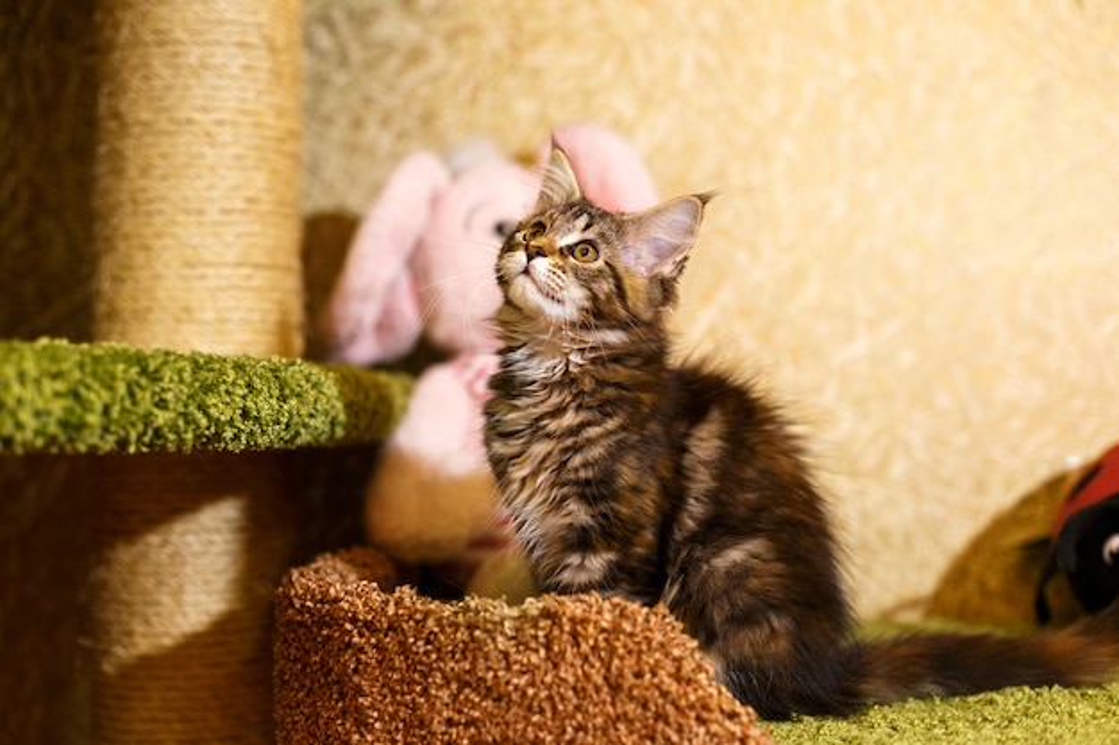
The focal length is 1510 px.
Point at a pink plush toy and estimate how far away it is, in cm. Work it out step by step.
Location: (454, 313)
Opposite edges: (394, 556), (494, 152)
Size in pixels = √((494 - 394)² + (556 - 152)²) = 416 px
Real size ≈ 27.0 cm
Distance = focal length · real size / size in pixels = 1510 · 27.0 / 416 = 98.0 cm
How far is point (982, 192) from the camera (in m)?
1.02
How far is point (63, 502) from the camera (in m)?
1.08
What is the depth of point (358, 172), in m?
1.09
